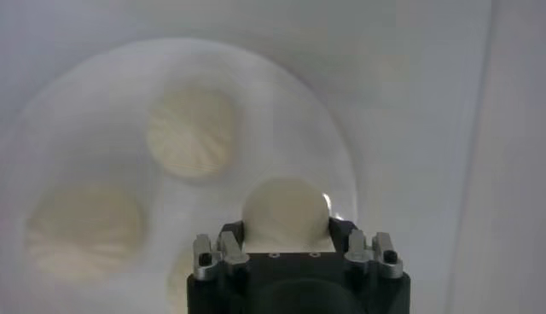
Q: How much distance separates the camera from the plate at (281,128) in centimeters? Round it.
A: 28 centimeters
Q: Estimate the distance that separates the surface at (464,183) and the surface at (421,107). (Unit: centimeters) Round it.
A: 12 centimeters
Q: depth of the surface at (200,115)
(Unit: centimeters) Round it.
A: 26 centimeters
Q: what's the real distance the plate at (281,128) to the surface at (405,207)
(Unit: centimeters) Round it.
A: 18 centimeters
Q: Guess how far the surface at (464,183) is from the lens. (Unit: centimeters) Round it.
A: 36 centimeters
